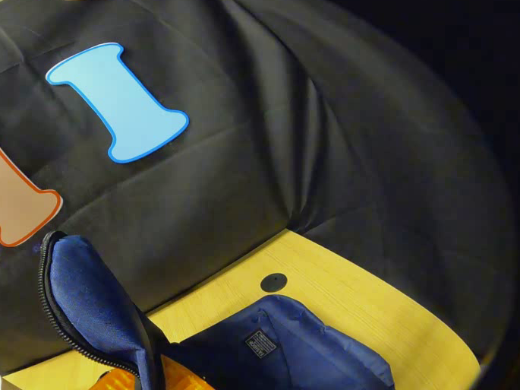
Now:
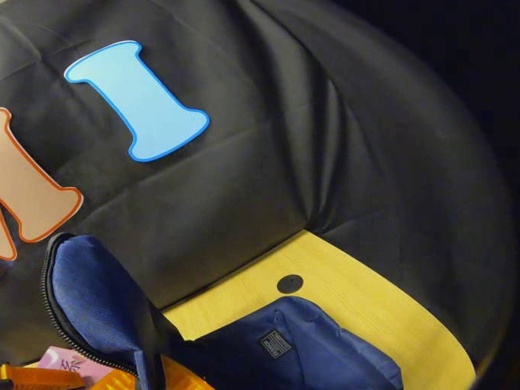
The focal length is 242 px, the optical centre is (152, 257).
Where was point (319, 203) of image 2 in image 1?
[301, 201]
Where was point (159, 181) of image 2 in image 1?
[139, 182]
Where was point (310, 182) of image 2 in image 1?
[290, 181]
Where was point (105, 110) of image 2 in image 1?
[85, 112]
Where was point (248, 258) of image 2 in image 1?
[230, 258]
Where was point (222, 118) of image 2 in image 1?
[202, 118]
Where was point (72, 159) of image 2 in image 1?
[51, 161]
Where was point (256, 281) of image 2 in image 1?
[239, 281]
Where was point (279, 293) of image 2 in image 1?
[263, 291]
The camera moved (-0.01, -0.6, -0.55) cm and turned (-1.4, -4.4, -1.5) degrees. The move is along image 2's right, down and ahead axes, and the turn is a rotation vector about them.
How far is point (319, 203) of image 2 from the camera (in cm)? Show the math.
In image 1: (301, 201)
Lens distortion: too large to triangulate
Depth ≈ 44.2 cm
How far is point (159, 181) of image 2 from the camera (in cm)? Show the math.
In image 1: (139, 182)
Lens distortion: too large to triangulate
Depth ≈ 38.7 cm
